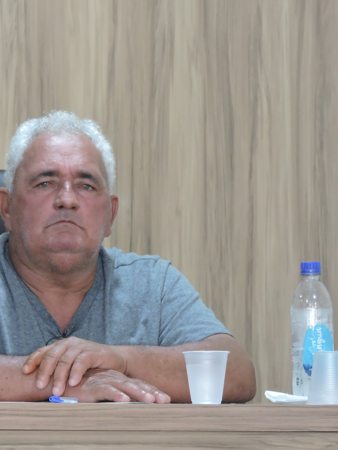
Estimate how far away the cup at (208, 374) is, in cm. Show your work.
Endpoints: (205, 350), (205, 404)
Physical size ≈ 7.9 cm
Apparent size = 404 - 350 = 54 px
Focal length ≈ 3250 px
Depth = focal length * physical size / apparent size = 3250 * 7.9 / 54 = 475.5 cm
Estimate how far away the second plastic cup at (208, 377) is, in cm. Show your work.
Endpoints: (206, 350), (206, 404)
Physical size ≈ 7.9 cm
Apparent size = 404 - 350 = 54 px
Depth = focal length * physical size / apparent size = 3250 * 7.9 / 54 = 475.5 cm
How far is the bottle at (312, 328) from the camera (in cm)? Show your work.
Endpoints: (307, 261), (307, 396)
Physical size ≈ 20.4 cm
Apparent size = 396 - 261 = 135 px
Depth = focal length * physical size / apparent size = 3250 * 20.4 / 135 = 491.1 cm
